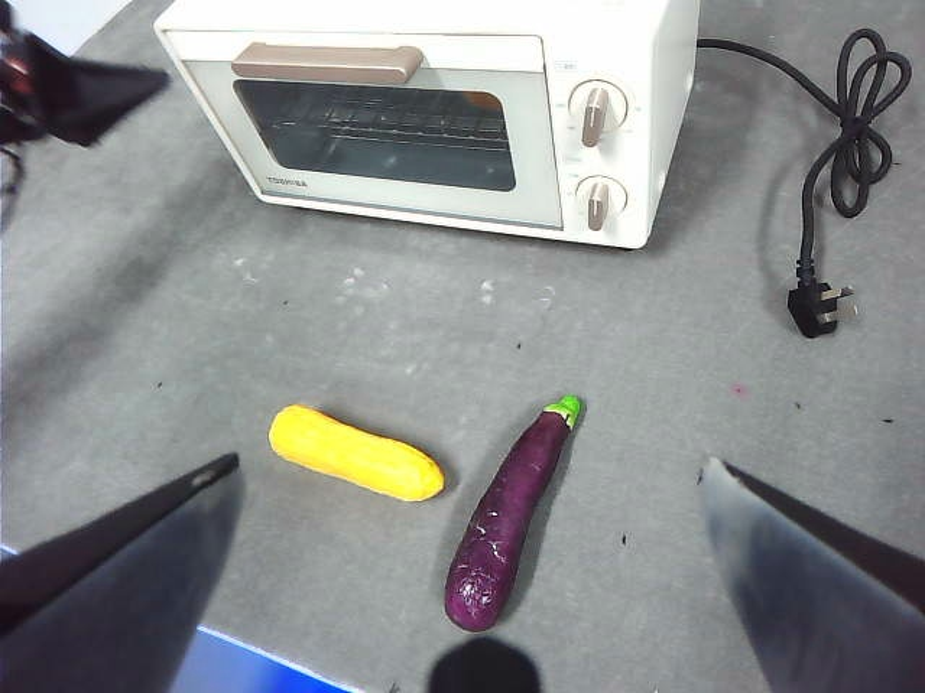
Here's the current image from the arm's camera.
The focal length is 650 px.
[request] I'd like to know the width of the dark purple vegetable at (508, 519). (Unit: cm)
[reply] About 3.2cm
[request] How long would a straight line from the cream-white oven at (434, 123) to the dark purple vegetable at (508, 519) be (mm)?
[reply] About 278mm
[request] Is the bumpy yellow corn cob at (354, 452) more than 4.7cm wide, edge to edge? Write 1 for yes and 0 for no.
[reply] 0
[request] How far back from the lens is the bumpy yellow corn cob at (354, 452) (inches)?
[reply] About 17.0in
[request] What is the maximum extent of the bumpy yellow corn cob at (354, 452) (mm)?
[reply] About 132mm
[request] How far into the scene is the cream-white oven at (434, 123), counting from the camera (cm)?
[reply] About 46.6cm
